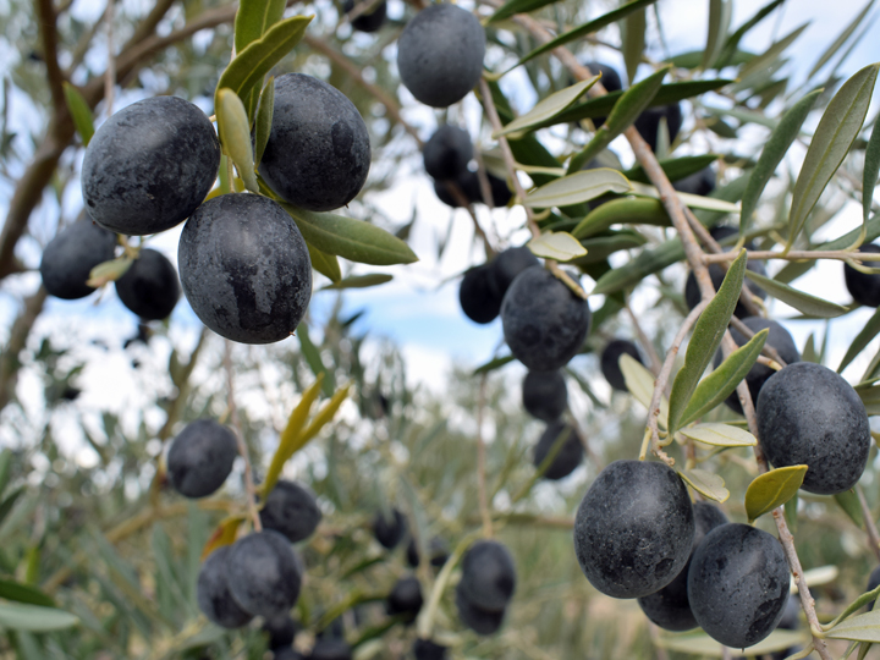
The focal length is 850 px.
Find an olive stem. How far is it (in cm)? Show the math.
Position in the image: (241, 435)
Opposite edges: (224, 340), (258, 531)
Apparent size = sqrt((258 - 224)^2 + (531 - 340)^2) = 194 px
True size ≈ 5.2 cm
Depth = focal length * true size / apparent size = 850 * 5.2 / 194 = 22.8 cm
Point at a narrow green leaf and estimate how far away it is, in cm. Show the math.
Position in the image: (659, 100)
Opposite edges: (532, 127), (732, 81)
Apparent size = sqrt((732 - 532)^2 + (127 - 81)^2) = 205 px
True size ≈ 4.7 cm
Depth = focal length * true size / apparent size = 850 * 4.7 / 205 = 19.5 cm
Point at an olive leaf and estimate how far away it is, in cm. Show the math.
Position in the image: (830, 144)
Opposite edges: (788, 245), (874, 64)
Apparent size = sqrt((874 - 788)^2 + (245 - 64)^2) = 200 px
True size ≈ 3.8 cm
Depth = focal length * true size / apparent size = 850 * 3.8 / 200 = 16.1 cm
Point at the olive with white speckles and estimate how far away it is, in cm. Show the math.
Position in the image: (245, 268)
Opposite edges: (216, 197), (274, 340)
Apparent size = sqrt((274 - 216)^2 + (340 - 197)^2) = 154 px
True size ≈ 2.4 cm
Depth = focal length * true size / apparent size = 850 * 2.4 / 154 = 13.2 cm
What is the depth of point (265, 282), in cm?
13.4
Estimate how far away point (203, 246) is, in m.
0.13
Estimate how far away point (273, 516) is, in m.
0.25
